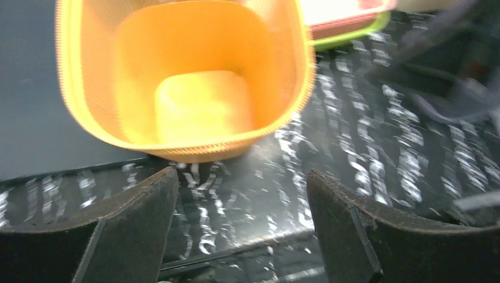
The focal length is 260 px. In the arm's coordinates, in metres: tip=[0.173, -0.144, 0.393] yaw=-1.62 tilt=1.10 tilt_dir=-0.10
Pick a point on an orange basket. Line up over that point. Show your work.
Orange basket: pixel (186, 73)
Where the gripper would land: (224, 193)
Offset right in the image ≈ -0.087 m
Offset up in the image ≈ 0.252 m
Image right, in the arm's axes = (cos(yaw), sin(yaw)) = (cos(-1.62), sin(-1.62)) = (-0.049, -0.999)
Image up, in the arm's axes = (-sin(yaw), cos(yaw)) = (0.999, -0.049)
Move = offset right × image right + offset up × image up = -0.087 × (-0.049, -0.999) + 0.252 × (0.999, -0.049) = (0.256, 0.075) m
New position = tip + move = (0.173, -0.144) + (0.256, 0.075) = (0.429, -0.069) m
Distance to move = √(0.256² + 0.075²) = 0.267 m
Already lined up (within 0.02 m)? 0.267 ≥ 0.02, so no
